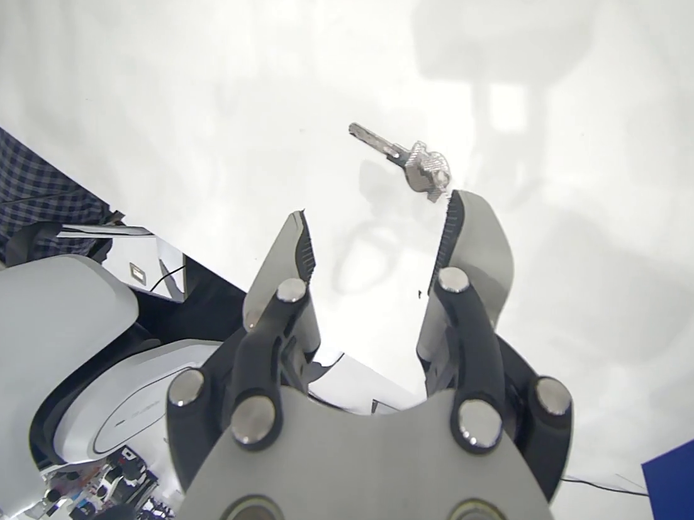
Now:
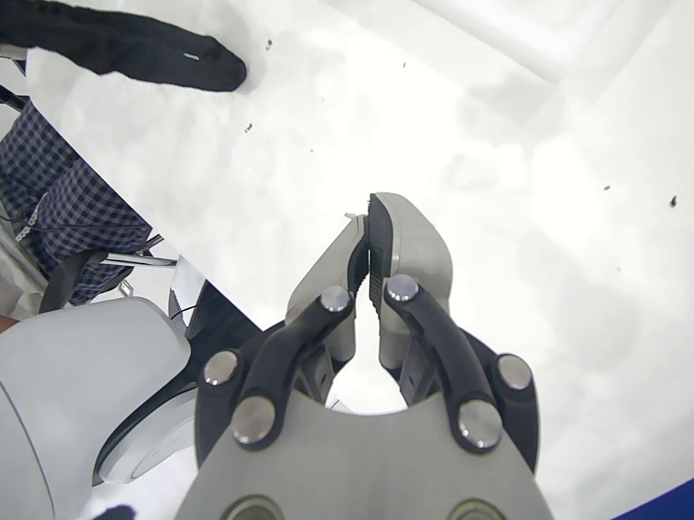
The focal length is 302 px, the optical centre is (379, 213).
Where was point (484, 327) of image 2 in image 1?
[465, 172]
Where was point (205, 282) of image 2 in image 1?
hidden
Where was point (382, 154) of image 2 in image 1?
out of view
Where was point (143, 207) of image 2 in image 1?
[34, 140]
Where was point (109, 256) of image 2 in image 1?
[66, 227]
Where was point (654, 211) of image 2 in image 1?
out of view
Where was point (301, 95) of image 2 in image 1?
out of view
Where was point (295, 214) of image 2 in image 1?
[165, 72]
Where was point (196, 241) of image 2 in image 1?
[89, 162]
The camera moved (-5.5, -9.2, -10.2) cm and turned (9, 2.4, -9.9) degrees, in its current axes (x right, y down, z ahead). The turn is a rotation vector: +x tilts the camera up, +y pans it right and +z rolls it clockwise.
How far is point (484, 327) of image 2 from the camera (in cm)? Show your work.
Same point in image 1: (465, 172)
Lens distortion: small
With the camera's turn undone = (465, 172) rotated by (-9, -2.4, 9.9) degrees = (453, 234)
Disparity in y = 234 - 327 = -93 px
Pixels from centre = 234 - 213 = 21 px
Depth = (focal length * move down - pixels from centre * move ahead) / disparity = (302 * (-9.2) - 21 * (-10.2)) / (-93) = (-2778.4 - (-214.2)) / (-93) = -2564.2 / (-93) = 27.6 cm
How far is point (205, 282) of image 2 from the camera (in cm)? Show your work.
Same point in image 1: hidden, so can't triangulate
Estimated depth ≈ 78.9 cm
